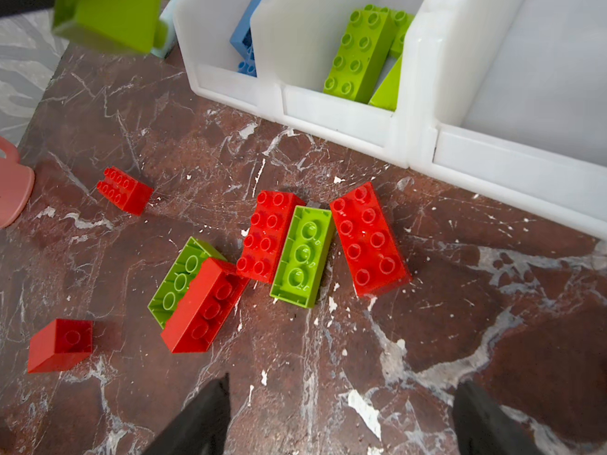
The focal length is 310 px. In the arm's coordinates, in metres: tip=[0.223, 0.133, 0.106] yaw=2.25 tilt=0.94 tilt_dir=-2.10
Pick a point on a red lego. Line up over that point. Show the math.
Red lego: pixel (377, 267)
Going straight down, the gripper lands at: (408, 375)
Error right in the picture: about -0.009 m
Error up in the picture: about 0.055 m
Picture right, in the arm's axes = (cos(yaw), sin(yaw)) = (cos(2.25), sin(2.25)) = (-0.628, 0.778)
Picture up, in the arm's axes = (-sin(yaw), cos(yaw)) = (-0.778, -0.628)
Move = error right * picture right + error up * picture up = -0.009 * (-0.628, 0.778) + 0.055 * (-0.778, -0.628) = (-0.037, -0.042) m
New position = tip + move = (0.223, 0.133) + (-0.037, -0.042) = (0.186, 0.091) m
Length of the move = sqrt((-0.037)^2 + (-0.042)^2) = 0.056 m
Already lined up (within 0.02 m)? 0.056 >= 0.02, so no
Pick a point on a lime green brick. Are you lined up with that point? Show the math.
Lime green brick: pixel (370, 30)
Going straight down, the gripper lands at: (408, 375)
Error right in the picture: about 0.001 m
Error up in the picture: about 0.216 m
Picture right, in the arm's axes = (cos(yaw), sin(yaw)) = (cos(2.25), sin(2.25)) = (-0.628, 0.778)
Picture up, in the arm's axes = (-sin(yaw), cos(yaw)) = (-0.778, -0.628)
Move = error right * picture right + error up * picture up = 0.001 * (-0.628, 0.778) + 0.216 * (-0.778, -0.628) = (-0.169, -0.135) m
New position = tip + move = (0.223, 0.133) + (-0.169, -0.135) = (0.054, -0.002) m
Length of the move = sqrt((-0.169)^2 + (-0.135)^2) = 0.216 m
Lined up (within 0.02 m)? 0.216 >= 0.02, so no
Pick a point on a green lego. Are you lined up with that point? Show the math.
Green lego: pixel (309, 235)
Going straight down, the gripper lands at: (408, 375)
Error right in the picture: about -0.061 m
Error up in the picture: about 0.085 m
Picture right, in the arm's axes = (cos(yaw), sin(yaw)) = (cos(2.25), sin(2.25)) = (-0.628, 0.778)
Picture up, in the arm's axes = (-sin(yaw), cos(yaw)) = (-0.778, -0.628)
Move = error right * picture right + error up * picture up = -0.061 * (-0.628, 0.778) + 0.085 * (-0.778, -0.628) = (-0.028, -0.101) m
New position = tip + move = (0.223, 0.133) + (-0.028, -0.101) = (0.195, 0.032) m
Length of the move = sqrt((-0.028)^2 + (-0.101)^2) = 0.105 m
Lined up (within 0.02 m)? 0.105 >= 0.02, so no
